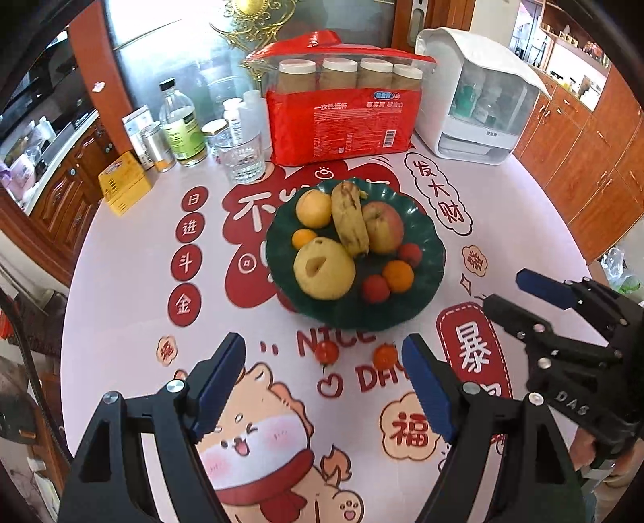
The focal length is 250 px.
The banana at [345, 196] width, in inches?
I'd say 1.3 in.

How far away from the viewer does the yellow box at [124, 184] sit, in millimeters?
The yellow box at [124, 184] sits about 355 mm away.

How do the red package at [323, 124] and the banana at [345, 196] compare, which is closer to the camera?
It looks like the banana is nearer.

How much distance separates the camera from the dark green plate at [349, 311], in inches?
11.2 in from the camera.

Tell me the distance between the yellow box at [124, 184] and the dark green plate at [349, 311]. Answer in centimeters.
It comes to 48.6 cm.

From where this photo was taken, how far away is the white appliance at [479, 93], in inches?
The camera is 12.1 in from the white appliance at [479, 93].

